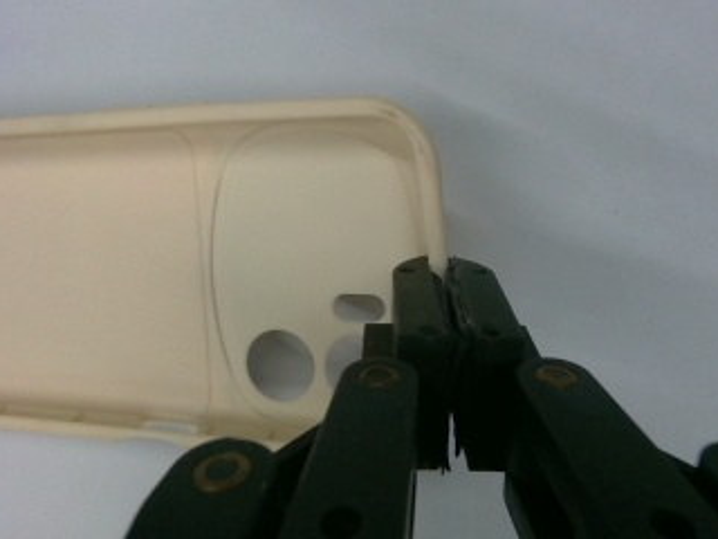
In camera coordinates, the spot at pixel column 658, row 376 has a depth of 0.124 metres.
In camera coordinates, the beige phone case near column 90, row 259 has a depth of 0.107 metres.
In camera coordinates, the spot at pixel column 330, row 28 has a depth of 0.136 metres.
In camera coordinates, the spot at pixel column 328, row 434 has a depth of 0.060 metres.
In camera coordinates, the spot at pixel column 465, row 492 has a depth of 0.130 metres.
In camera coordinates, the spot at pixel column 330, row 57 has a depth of 0.137 metres.
